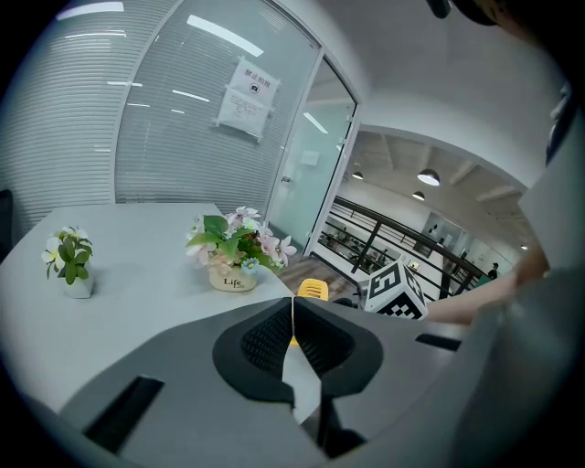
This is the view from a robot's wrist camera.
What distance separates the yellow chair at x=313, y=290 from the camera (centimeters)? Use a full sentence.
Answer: The z-distance from the camera to the yellow chair at x=313, y=290 is 20.2 cm.
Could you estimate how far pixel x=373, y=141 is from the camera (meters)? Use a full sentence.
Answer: Pixel x=373, y=141 sits 3.313 m from the camera.
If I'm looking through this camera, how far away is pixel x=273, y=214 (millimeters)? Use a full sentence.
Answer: The distance between the lens and pixel x=273, y=214 is 2431 mm.
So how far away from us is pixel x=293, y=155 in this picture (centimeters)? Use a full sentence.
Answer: Pixel x=293, y=155 has a depth from the camera of 200.2 cm.
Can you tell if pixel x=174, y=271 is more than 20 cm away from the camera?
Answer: yes
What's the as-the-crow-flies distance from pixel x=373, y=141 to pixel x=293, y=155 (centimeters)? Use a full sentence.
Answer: The estimated distance from pixel x=293, y=155 to pixel x=373, y=141 is 313.3 cm.
